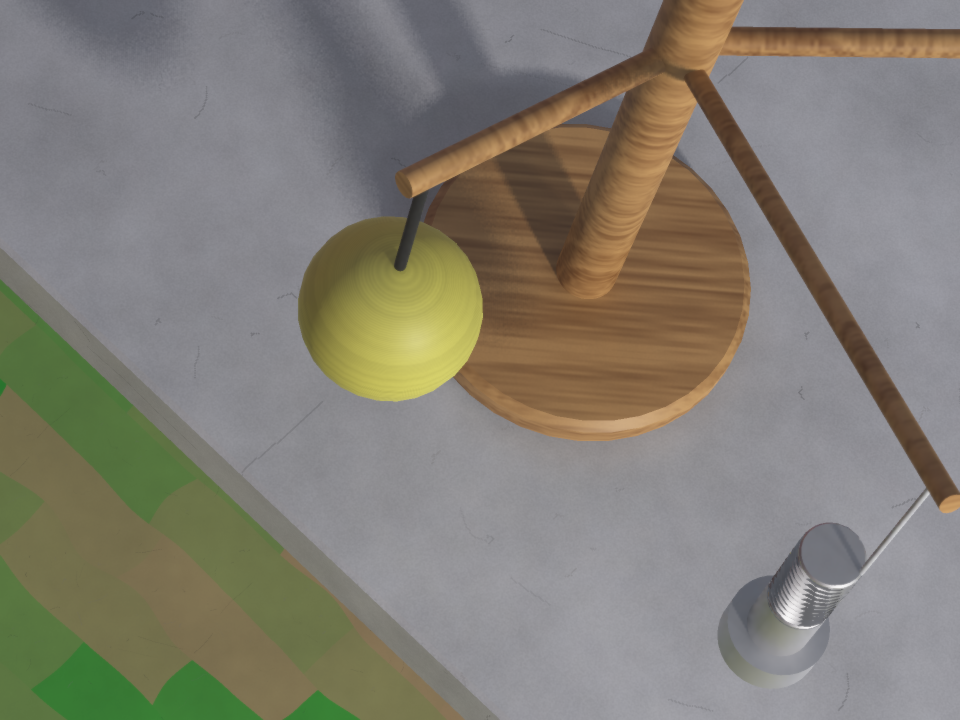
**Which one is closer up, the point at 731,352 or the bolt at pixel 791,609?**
bolt at pixel 791,609

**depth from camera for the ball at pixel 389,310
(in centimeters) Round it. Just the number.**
87

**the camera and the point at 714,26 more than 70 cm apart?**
Yes

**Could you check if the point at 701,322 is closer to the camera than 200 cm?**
Yes

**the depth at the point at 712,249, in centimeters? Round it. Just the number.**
102

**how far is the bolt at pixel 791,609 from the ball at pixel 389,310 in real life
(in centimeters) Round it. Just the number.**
15

